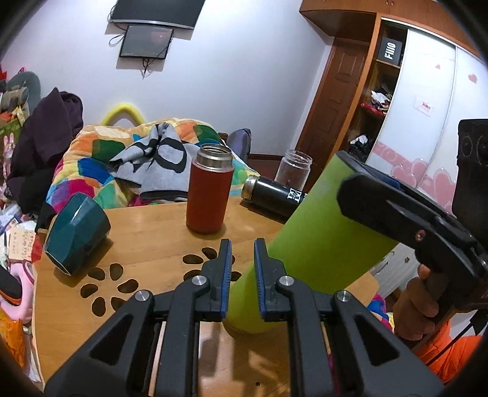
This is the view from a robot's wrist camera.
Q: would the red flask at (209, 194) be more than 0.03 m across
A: yes
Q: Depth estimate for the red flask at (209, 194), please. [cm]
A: 24.6 cm
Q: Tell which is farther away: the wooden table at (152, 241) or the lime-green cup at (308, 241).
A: the wooden table
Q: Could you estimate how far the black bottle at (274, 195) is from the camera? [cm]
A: 35.1 cm
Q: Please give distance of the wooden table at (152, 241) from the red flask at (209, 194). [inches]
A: 4.3 in
